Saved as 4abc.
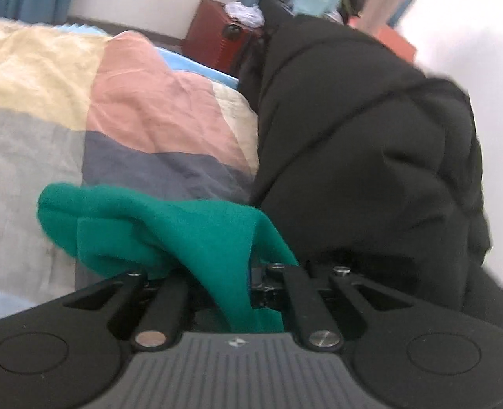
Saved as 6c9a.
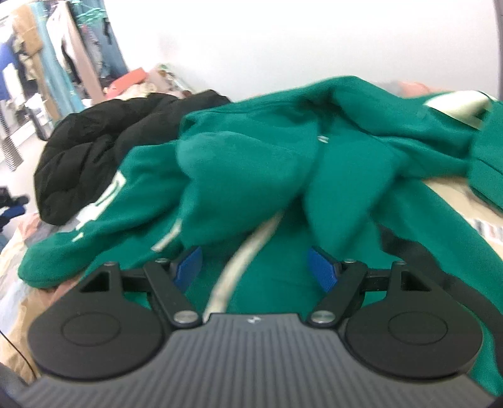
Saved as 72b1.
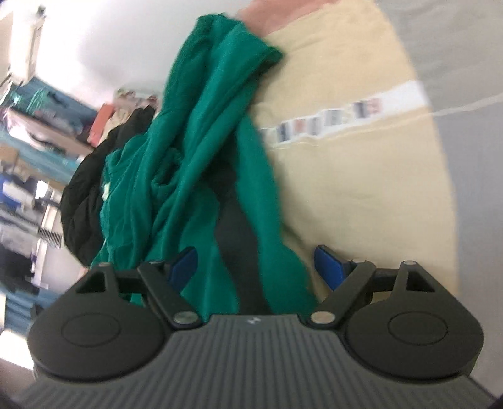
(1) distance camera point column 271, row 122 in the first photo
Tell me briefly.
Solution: Its depth is about 23.2 cm.
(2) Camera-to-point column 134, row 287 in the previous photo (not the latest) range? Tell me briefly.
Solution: Somewhere near 7.9 cm.
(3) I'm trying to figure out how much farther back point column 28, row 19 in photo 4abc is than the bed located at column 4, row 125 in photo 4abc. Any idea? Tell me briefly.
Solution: Approximately 78.3 cm.
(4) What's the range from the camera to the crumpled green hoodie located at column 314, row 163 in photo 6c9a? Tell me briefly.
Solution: I'd say 25.9 cm.
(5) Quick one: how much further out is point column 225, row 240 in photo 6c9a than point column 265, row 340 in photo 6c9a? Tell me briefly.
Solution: Point column 225, row 240 in photo 6c9a is 16.2 cm farther back.
